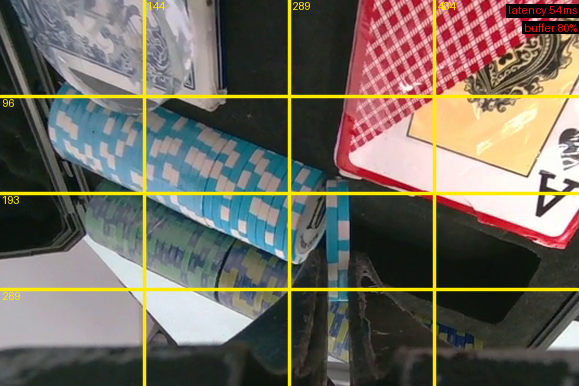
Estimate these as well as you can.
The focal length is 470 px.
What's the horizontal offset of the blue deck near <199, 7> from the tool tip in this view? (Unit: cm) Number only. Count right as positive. -3.7
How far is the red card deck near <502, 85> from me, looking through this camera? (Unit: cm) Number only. 10.1
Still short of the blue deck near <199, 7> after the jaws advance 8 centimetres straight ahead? No.
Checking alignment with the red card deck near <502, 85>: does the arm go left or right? right
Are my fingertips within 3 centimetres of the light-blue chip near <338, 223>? Yes.
